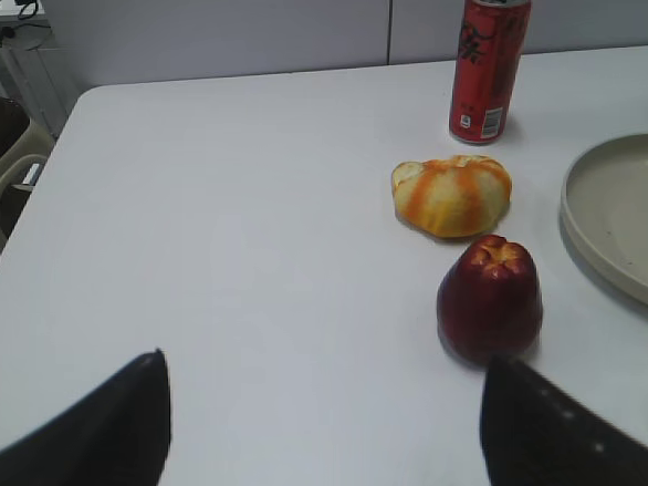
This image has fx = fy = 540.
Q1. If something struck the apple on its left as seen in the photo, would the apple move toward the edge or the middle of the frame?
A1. the edge

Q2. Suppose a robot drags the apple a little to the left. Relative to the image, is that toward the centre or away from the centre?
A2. toward the centre

